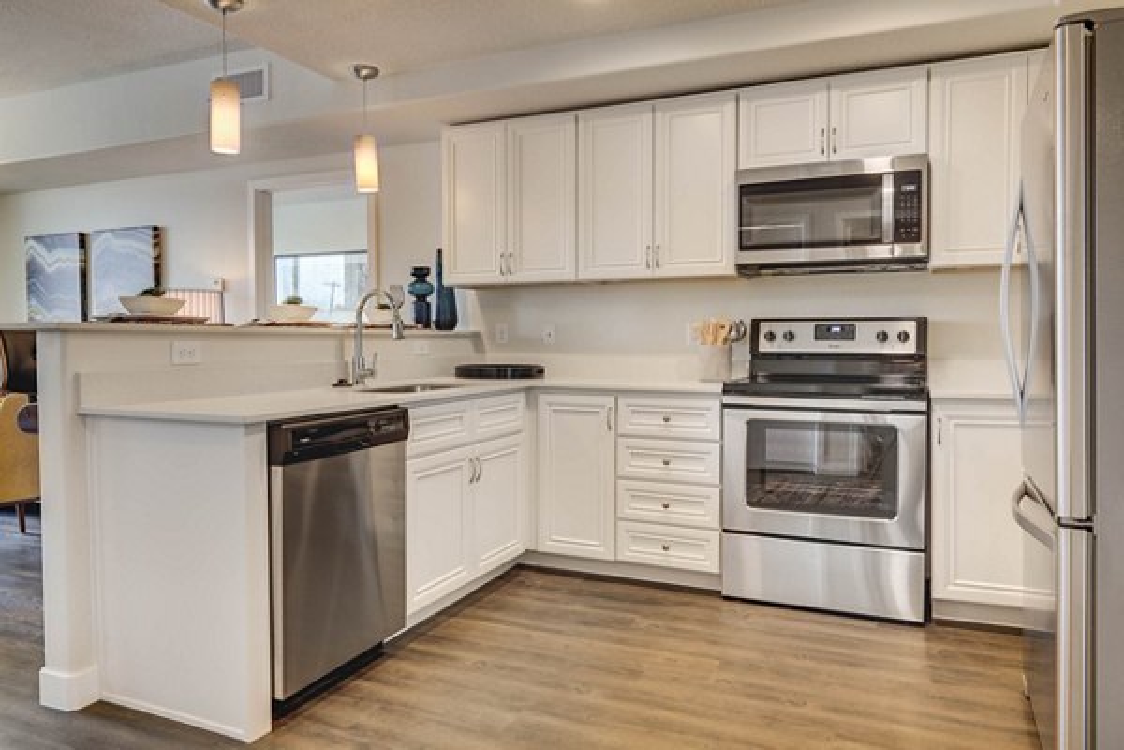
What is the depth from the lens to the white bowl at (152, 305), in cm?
273.4
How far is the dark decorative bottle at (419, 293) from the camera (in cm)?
420.3
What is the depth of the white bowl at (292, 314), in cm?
335.9
